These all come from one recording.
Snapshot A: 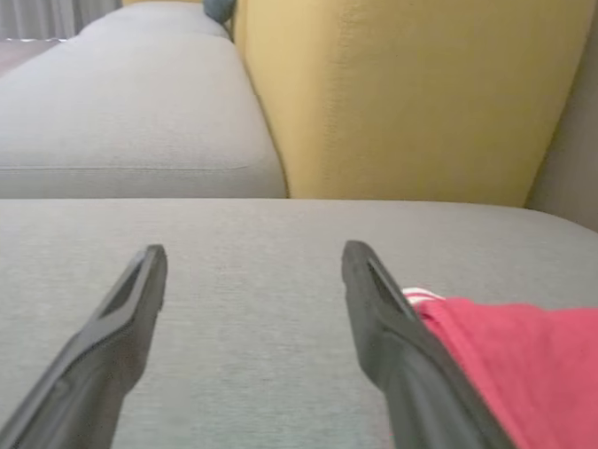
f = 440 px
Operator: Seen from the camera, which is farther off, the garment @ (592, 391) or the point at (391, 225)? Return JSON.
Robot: {"result": "point at (391, 225)"}
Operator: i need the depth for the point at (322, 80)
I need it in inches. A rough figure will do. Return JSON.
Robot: {"result_in": 20}
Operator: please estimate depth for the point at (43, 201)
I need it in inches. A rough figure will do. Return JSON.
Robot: {"result_in": 15}
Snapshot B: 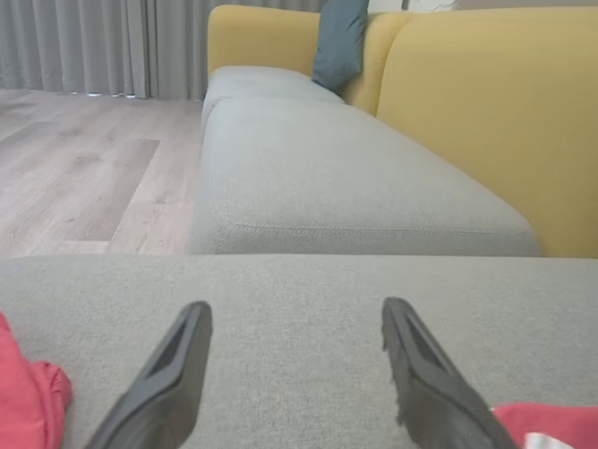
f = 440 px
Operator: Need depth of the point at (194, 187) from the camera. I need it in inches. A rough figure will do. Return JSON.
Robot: {"result_in": 69}
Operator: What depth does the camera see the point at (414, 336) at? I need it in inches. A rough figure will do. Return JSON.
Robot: {"result_in": 4}
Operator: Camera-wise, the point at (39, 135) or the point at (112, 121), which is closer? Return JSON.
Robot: {"result": "point at (39, 135)"}
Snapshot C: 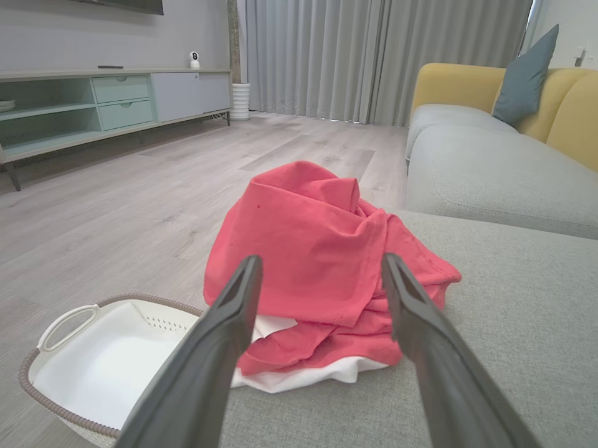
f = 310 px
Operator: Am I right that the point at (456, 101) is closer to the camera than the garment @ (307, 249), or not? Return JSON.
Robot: {"result": false}
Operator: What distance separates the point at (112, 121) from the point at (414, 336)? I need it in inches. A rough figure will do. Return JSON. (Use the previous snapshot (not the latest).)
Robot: {"result_in": 114}
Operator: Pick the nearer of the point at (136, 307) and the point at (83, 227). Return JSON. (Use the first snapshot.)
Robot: {"result": "point at (136, 307)"}
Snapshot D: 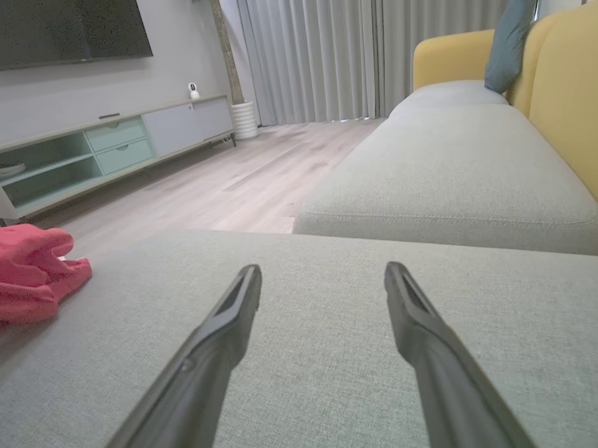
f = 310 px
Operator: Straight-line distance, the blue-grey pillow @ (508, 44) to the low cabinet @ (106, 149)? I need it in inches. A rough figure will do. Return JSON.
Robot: {"result_in": 93}
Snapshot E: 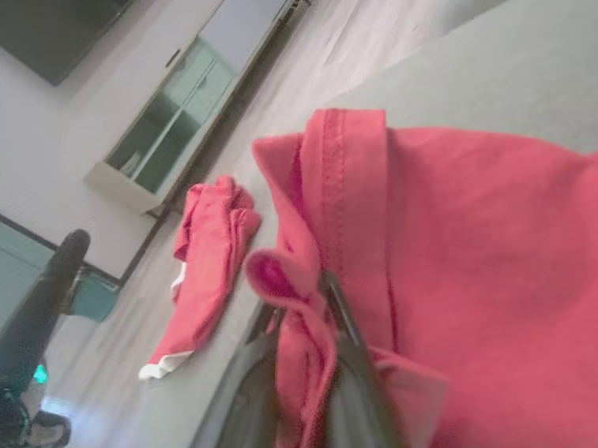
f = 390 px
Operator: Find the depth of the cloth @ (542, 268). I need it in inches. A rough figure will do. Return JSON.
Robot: {"result_in": 5}
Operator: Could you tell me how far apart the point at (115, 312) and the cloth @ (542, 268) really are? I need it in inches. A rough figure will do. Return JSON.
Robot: {"result_in": 91}
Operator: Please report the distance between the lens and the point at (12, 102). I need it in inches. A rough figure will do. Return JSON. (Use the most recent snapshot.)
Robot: {"result_in": 79}
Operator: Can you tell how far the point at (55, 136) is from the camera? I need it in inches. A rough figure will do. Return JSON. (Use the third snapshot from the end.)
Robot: {"result_in": 68}
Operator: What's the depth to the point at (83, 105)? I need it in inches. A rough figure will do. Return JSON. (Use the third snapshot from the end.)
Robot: {"result_in": 69}
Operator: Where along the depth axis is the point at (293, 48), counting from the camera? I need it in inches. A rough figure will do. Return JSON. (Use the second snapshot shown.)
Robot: {"result_in": 109}
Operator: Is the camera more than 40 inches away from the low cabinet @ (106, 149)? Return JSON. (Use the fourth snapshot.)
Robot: {"result": true}
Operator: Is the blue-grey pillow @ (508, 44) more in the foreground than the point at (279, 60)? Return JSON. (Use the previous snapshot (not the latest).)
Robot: {"result": true}
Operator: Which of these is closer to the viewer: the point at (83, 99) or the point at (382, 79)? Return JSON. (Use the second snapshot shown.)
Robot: {"result": "point at (382, 79)"}
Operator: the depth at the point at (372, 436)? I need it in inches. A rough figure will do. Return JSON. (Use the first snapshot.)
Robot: {"result_in": 8}
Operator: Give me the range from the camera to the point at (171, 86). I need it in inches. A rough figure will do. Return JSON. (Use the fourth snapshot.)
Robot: {"result_in": 117}
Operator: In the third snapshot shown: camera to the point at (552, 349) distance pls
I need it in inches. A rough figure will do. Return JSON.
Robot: {"result_in": 9}
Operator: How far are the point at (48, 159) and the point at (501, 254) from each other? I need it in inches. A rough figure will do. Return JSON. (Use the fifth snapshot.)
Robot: {"result_in": 95}
